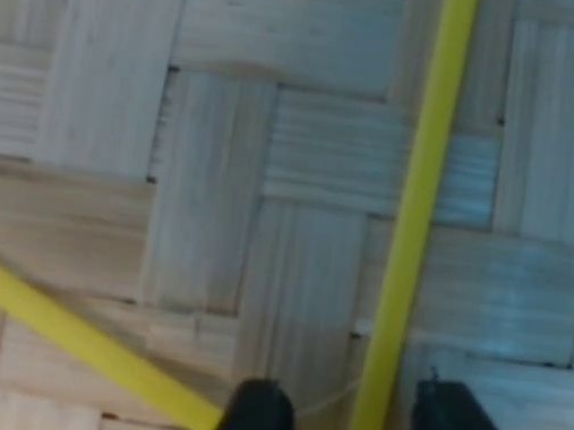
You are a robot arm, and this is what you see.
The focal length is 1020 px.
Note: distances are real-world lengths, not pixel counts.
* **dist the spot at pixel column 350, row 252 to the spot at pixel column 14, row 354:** 5 centimeters
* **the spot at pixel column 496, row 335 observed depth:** 13 centimeters
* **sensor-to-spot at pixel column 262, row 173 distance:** 13 centimeters
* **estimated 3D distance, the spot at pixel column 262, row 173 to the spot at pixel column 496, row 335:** 4 centimeters
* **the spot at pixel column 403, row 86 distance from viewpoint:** 13 centimeters
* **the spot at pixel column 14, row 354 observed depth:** 14 centimeters
